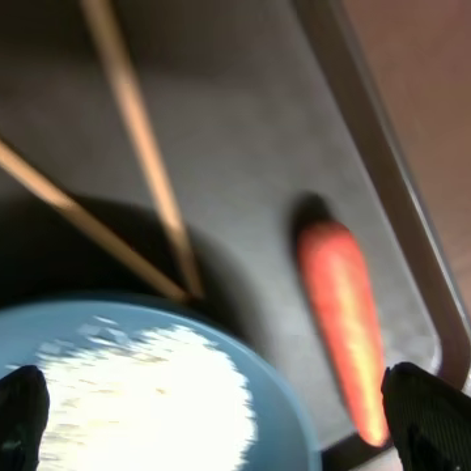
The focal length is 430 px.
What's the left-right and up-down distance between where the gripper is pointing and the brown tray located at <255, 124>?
Right by 0.019m and up by 0.032m

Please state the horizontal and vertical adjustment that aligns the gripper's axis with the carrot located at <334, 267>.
Right by 0.054m and down by 0.025m

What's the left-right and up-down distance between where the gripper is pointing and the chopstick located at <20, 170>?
Left by 0.086m and up by 0.016m

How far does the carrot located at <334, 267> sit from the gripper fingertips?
0.113m

